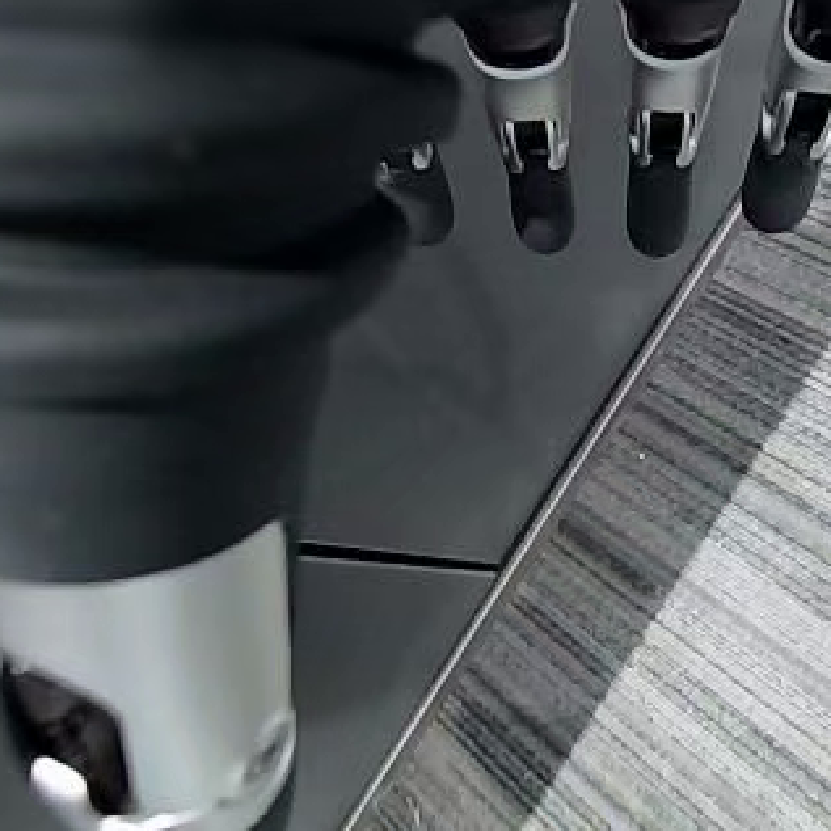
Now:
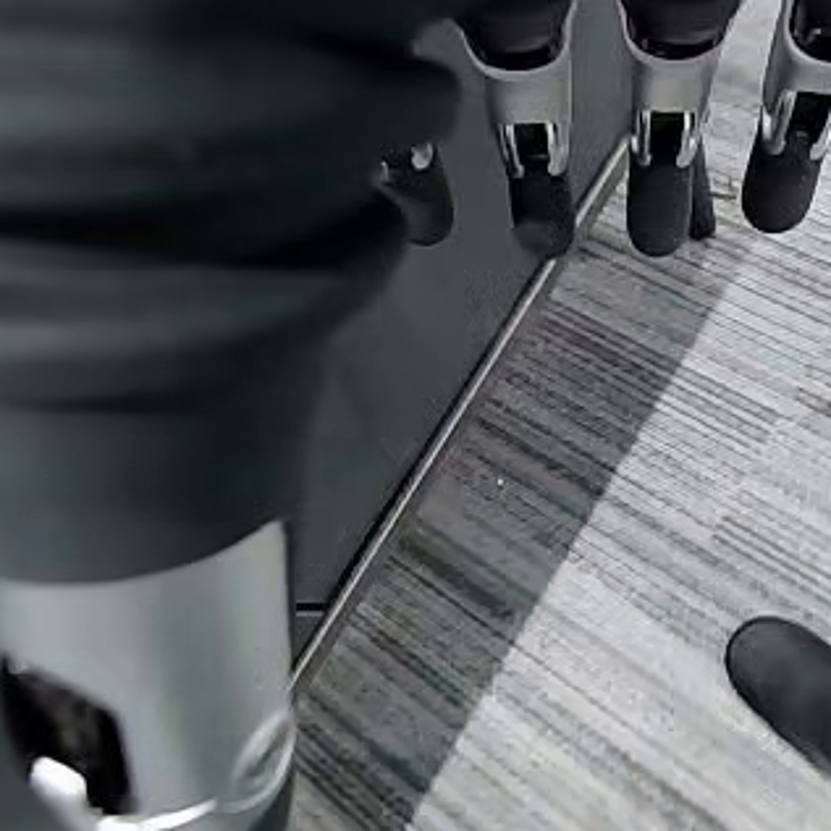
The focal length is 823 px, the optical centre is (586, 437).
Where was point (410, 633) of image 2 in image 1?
[551, 601]
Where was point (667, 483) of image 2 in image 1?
[816, 462]
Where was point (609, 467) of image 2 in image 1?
[754, 444]
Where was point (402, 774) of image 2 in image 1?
[543, 738]
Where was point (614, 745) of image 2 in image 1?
[758, 727]
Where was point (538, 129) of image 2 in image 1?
on the gripper
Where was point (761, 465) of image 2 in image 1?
out of view
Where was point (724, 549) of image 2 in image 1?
out of view
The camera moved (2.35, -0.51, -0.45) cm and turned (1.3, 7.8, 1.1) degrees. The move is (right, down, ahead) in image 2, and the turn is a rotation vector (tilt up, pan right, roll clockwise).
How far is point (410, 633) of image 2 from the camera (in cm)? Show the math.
Match in image 1: (551, 601)
Lens distortion: small
Corrected for the turn = (551, 601) rotated by (-1.3, -7.8, -1.1) degrees = (440, 625)
Disparity in x = 440 − 410 = 30 px
Pixels from centre = 440 − 586 = -146 px
Depth = (focal length × move right − pixels from centre × move ahead) / disparity = (823 × 2.35 − (-146) × (-0.45)) / 30 = (1934.05 − 65.7) / 30 = 1868.35 / 30 = 62.3 cm
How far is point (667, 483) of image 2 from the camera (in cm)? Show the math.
Match in image 1: (816, 462)
Lens distortion: small
Corrected for the turn = (816, 462) rotated by (-1.3, -7.8, -1.1) degrees = (700, 477)
Disparity in x = 700 − 667 = 33 px
Pixels from centre = 700 − 586 = 114 px
Depth = (focal length × move right − pixels from centre × move ahead) / disparity = (823 × 2.35 − 114 × (-0.45)) / 33 = (1934.05 − (-51.3)) / 33 = 1985.35 / 33 = 60.2 cm
